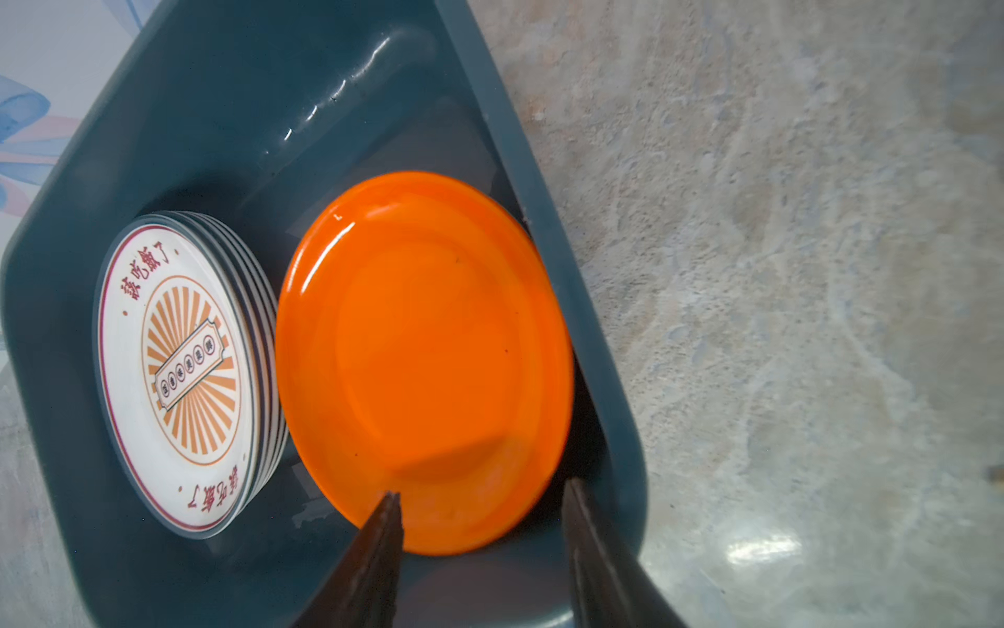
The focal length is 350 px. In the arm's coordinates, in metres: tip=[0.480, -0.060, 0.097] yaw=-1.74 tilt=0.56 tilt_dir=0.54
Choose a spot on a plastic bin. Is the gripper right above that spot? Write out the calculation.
Plastic bin: at (259, 103)
Spot straight below the gripper: (523, 452)
Gap right in the image ≈ -0.147 m
Gap up in the image ≈ 0.150 m
Image right, in the arm's axes = (cos(yaw), sin(yaw)) = (cos(-1.74), sin(-1.74)) = (-0.168, -0.986)
Image up, in the arm's axes = (-sin(yaw), cos(yaw)) = (0.986, -0.168)
Move = gap right * image right + gap up * image up = -0.147 * (-0.168, -0.986) + 0.150 * (0.986, -0.168) = (0.173, 0.120) m
Target = tip + move = (0.480, -0.060) + (0.173, 0.120) = (0.653, 0.060) m
Length of the move = sqrt(0.173^2 + 0.120^2) = 0.211 m
Lined up (within 0.02 m)? 0.211 >= 0.02, so no
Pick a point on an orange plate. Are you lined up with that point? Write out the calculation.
Orange plate: at (423, 349)
Spot straight below the gripper: (523, 452)
Gap right in the image ≈ -0.048 m
Gap up in the image ≈ 0.032 m
Image right, in the arm's axes = (cos(yaw), sin(yaw)) = (cos(-1.74), sin(-1.74)) = (-0.168, -0.986)
Image up, in the arm's axes = (-sin(yaw), cos(yaw)) = (0.986, -0.168)
Move = gap right * image right + gap up * image up = -0.048 * (-0.168, -0.986) + 0.032 * (0.986, -0.168) = (0.040, 0.042) m
Target = tip + move = (0.480, -0.060) + (0.040, 0.042) = (0.520, -0.018) m
Length of the move = sqrt(0.040^2 + 0.042^2) = 0.058 m
Lined up (within 0.02 m)? 0.058 >= 0.02, so no
